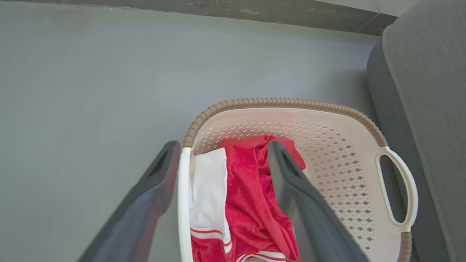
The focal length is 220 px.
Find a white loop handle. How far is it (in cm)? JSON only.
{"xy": [385, 151], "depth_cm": 30.9}
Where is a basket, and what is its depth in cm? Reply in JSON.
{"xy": [340, 141], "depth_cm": 35.6}
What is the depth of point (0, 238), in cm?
27.6
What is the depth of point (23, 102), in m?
0.327
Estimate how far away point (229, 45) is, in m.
0.474
